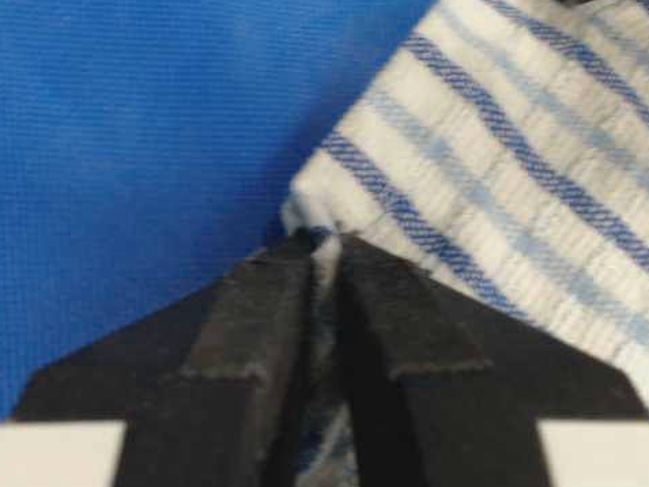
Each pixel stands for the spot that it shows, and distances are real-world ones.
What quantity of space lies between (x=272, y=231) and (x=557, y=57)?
0.070 metres

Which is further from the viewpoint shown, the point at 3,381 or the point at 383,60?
the point at 383,60

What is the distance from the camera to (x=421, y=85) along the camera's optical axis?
0.171m

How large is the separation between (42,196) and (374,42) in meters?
0.071

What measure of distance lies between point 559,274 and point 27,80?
10.7 cm

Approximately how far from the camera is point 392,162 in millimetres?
167

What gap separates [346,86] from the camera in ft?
0.557

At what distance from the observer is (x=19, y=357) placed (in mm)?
145

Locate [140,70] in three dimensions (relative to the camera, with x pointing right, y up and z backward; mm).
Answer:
(-35, 33, -164)

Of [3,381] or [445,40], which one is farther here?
[445,40]

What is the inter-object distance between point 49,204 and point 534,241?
0.091m

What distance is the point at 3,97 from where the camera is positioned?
0.518ft

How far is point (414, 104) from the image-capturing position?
0.557ft

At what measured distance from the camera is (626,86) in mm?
179

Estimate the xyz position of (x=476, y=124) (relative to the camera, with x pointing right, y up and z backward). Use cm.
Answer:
(3.0, 2.3, -17.1)

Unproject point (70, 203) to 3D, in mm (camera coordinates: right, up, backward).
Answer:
(-46, 7, -154)

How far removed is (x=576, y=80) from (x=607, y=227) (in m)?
0.031

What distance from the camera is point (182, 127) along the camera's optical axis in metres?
0.162

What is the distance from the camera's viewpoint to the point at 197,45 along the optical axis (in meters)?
0.167

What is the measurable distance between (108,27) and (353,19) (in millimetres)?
48
